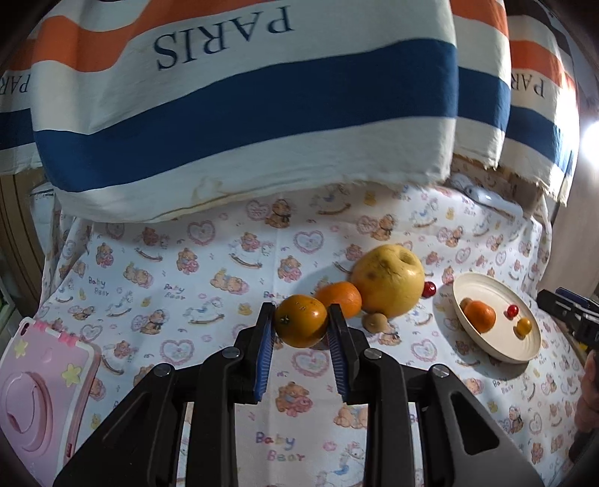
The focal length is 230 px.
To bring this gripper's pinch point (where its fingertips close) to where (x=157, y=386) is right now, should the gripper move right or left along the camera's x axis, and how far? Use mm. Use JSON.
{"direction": "left", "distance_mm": 44}

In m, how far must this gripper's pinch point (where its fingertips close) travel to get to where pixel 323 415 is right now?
0.107

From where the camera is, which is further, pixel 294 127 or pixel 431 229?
pixel 431 229

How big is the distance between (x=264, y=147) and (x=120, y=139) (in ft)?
0.452

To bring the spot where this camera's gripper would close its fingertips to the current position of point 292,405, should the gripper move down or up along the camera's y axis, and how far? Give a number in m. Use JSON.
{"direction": "down", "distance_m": 0.094}

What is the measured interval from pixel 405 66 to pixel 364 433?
28.3 cm

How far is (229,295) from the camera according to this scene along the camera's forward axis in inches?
10.42

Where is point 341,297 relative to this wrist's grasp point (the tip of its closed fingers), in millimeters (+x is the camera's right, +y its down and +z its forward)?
(43, 13, 93)

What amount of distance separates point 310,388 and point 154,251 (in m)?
0.242

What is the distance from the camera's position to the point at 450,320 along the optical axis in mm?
256

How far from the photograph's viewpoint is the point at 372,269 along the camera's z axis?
240 mm

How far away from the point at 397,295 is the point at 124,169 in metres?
0.296

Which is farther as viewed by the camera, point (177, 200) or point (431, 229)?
point (431, 229)

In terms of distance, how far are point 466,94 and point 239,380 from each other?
12.08 inches

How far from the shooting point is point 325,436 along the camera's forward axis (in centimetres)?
13.6

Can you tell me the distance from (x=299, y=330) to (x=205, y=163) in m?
0.148

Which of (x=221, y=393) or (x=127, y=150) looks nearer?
(x=221, y=393)

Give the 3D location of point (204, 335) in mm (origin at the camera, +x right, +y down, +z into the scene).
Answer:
(-96, 87, 210)

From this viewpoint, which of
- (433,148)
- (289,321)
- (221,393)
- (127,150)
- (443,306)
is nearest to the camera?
(221,393)

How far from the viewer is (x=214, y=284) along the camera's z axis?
273mm

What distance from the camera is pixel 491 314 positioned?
0.206 metres

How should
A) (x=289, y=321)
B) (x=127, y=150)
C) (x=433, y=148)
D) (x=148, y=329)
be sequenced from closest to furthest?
(x=289, y=321) < (x=433, y=148) < (x=127, y=150) < (x=148, y=329)

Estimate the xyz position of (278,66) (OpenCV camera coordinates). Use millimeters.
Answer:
(-16, -145, 139)

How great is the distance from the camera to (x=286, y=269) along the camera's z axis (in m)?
0.290

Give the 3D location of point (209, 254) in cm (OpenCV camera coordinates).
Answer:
(-11.0, 0.6, 27.1)

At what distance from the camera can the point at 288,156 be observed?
17.1 cm

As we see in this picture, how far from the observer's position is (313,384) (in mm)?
180
